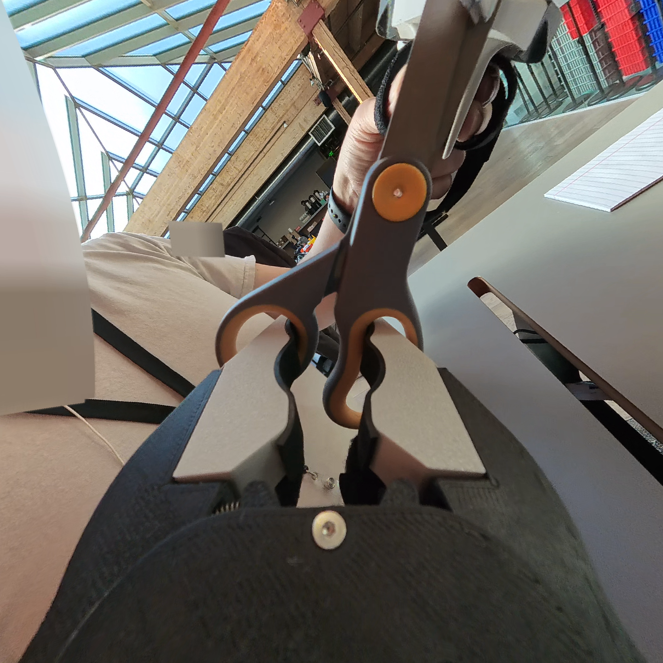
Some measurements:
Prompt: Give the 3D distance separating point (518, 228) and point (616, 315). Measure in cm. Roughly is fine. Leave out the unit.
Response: 22

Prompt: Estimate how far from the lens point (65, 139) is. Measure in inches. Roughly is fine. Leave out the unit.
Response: 199

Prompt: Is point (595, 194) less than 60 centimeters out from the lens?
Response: yes

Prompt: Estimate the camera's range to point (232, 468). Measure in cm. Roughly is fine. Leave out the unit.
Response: 6

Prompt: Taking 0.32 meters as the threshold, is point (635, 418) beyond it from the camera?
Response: no

